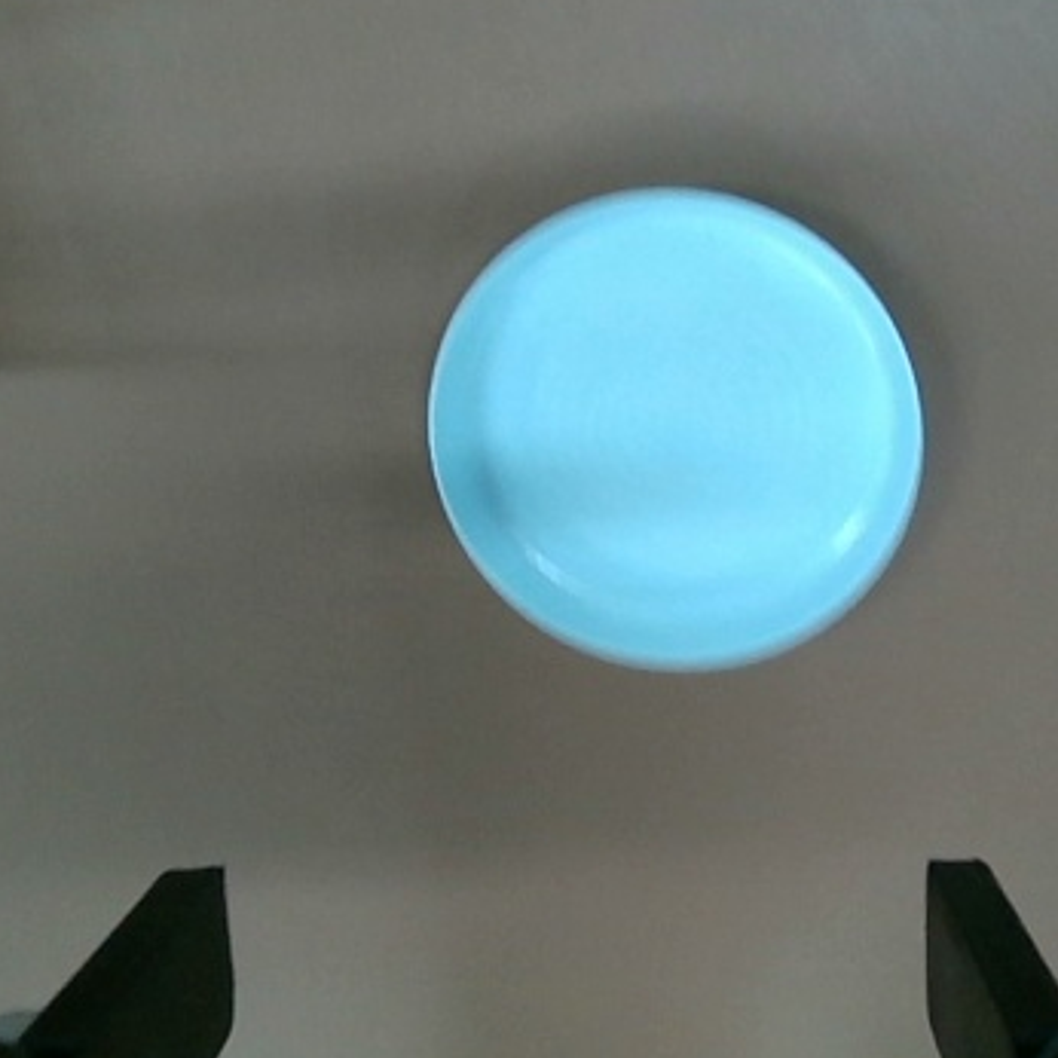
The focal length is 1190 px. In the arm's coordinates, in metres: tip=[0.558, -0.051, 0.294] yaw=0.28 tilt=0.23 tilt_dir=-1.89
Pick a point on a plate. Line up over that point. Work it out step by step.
Plate: at (677, 432)
Where the gripper would land: (721, 376)
Gap right in the image: about -0.017 m
Gap up in the image: about -0.022 m
Image right, in the arm's axes = (cos(yaw), sin(yaw)) = (cos(0.28), sin(0.28)) = (0.961, 0.276)
Image up, in the arm's axes = (-sin(yaw), cos(yaw)) = (-0.276, 0.961)
Move = gap right * image right + gap up * image up = -0.017 * (0.961, 0.276) + (-0.022) * (-0.276, 0.961) = (-0.010, -0.026) m
New position = tip + move = (0.558, -0.051) + (-0.010, -0.026) = (0.548, -0.077) m
Length of the move = sqrt((-0.010)^2 + (-0.026)^2) = 0.028 m
Lined up already (within 0.02 m)? 0.028 >= 0.02, so no
